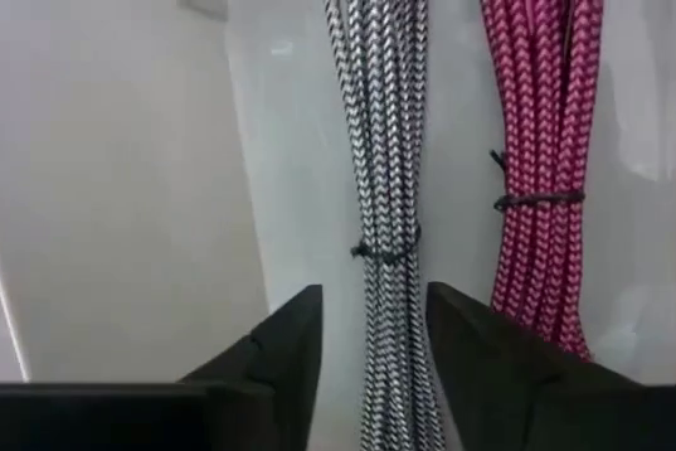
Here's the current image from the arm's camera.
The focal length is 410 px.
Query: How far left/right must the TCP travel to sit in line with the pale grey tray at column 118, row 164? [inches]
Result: left 2.5
